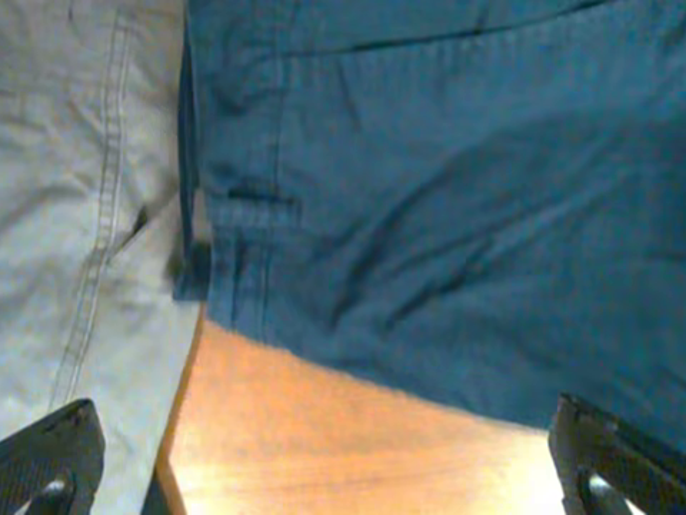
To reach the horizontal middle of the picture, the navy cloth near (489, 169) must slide left.
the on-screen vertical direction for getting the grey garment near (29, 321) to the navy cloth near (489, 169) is up
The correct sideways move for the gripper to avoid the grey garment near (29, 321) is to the right.
